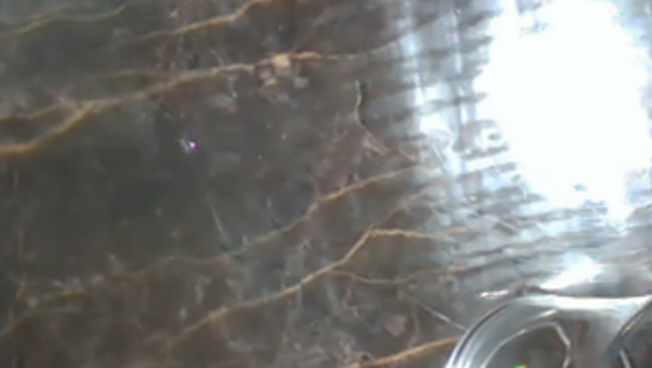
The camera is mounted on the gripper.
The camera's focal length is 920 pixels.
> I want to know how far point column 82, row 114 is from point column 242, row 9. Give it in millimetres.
79 mm
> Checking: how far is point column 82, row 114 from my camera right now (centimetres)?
39 cm
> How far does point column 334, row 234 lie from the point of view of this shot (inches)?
14 in
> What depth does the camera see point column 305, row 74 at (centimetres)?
36 cm
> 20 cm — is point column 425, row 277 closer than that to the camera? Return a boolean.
false
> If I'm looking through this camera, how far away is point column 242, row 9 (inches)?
15 in
